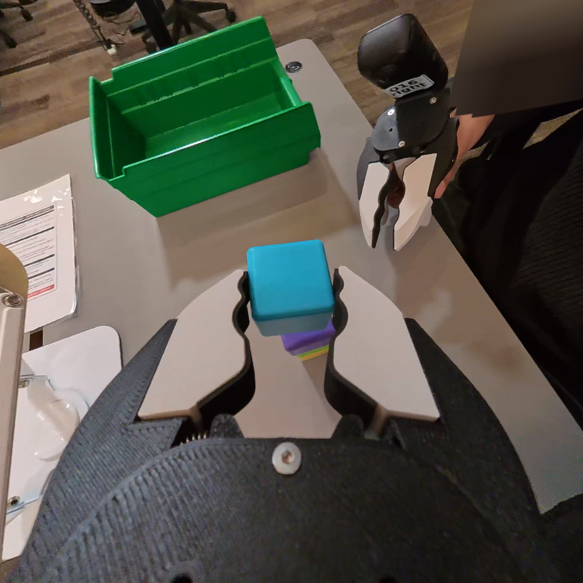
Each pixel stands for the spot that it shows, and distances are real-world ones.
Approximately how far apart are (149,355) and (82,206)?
50.0 cm

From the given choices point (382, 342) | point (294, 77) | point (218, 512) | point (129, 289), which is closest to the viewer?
point (218, 512)

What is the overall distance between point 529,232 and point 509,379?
0.174 m

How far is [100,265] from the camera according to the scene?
1.247 feet

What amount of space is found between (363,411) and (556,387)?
1.375ft

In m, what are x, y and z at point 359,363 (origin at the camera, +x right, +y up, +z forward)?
(0.021, -0.022, 0.075)

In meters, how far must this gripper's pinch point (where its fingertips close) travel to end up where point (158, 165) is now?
0.278

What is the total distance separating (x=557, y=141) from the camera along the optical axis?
28.5 cm

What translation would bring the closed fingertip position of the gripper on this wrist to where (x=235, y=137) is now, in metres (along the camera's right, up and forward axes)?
(-0.069, 0.185, 0.165)

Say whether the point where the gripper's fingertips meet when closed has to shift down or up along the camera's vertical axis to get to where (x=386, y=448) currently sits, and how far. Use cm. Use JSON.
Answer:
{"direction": "down", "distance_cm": 4.3}

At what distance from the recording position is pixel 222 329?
87 millimetres

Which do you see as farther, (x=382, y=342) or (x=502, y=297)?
(x=502, y=297)

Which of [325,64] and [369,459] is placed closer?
[369,459]

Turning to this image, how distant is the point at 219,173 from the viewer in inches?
13.94

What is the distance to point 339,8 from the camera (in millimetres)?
1725

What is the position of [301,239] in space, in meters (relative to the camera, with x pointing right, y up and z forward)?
(0.014, 0.076, 0.355)

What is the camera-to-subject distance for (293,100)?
37.5 centimetres

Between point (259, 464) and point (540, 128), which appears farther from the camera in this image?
point (540, 128)

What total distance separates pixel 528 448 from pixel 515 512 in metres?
0.303

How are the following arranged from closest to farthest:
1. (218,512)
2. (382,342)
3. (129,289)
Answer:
(218,512) → (382,342) → (129,289)

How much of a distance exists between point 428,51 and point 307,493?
0.966ft

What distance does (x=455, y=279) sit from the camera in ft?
1.016

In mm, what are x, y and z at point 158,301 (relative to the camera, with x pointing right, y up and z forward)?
(-190, -15, 348)

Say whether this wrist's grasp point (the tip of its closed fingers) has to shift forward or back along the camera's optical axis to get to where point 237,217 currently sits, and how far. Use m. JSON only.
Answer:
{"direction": "forward", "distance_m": 0.236}

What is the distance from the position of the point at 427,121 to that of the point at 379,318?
0.795ft

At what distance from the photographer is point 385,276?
1.058 ft

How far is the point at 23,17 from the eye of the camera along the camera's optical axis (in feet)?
7.251
